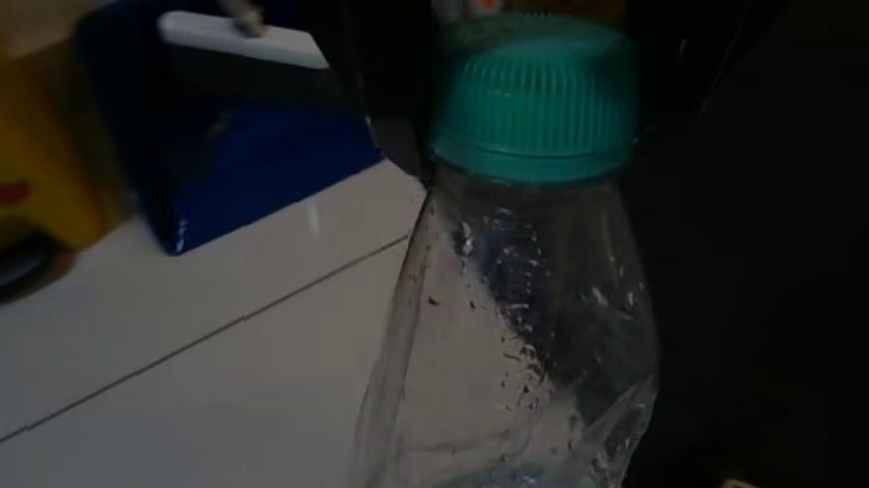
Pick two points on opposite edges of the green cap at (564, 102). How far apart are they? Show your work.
True span ≈ 2.6 cm
Edge pixels: (438, 90), (638, 109)
Span in the image = √((638 − 438)² + (109 − 90)²) = 201 px
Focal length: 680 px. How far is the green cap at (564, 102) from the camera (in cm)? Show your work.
Depth = focal length × true span / span in the image = 680 × 2.6 / 201 = 8.8 cm
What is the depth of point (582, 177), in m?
0.087
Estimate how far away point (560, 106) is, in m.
0.081
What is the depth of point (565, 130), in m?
0.082
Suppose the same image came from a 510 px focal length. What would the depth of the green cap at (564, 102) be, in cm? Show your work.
Depth = focal length × true span / span in the image = 510 × 2.6 / 201 = 6.6 cm
